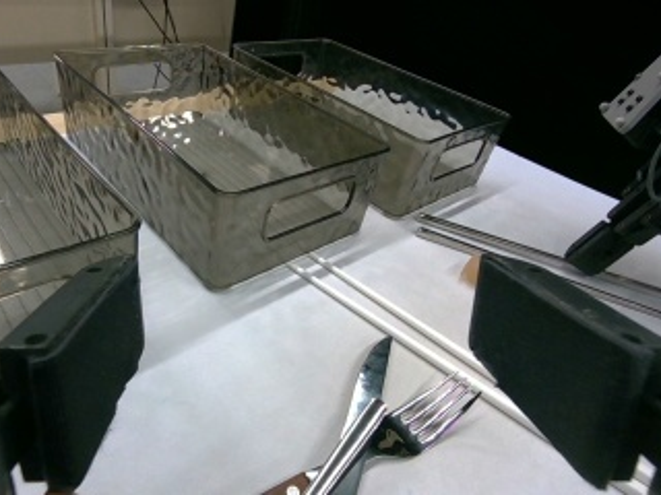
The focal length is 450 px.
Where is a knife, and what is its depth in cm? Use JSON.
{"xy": [370, 376], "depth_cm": 24.9}
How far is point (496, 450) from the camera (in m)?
0.233
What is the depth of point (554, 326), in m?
0.075
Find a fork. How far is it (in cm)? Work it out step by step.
Location: (399, 434)
Edge pixels: (370, 405), (401, 456)
Size in pixels = sqrt((401 - 370)**2 + (456 - 405)**2) = 60 px
Real size ~ 2.9 cm
Depth = focal length * real size / size in pixels = 450 * 2.9 / 60 = 21.8 cm
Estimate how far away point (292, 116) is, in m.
0.398
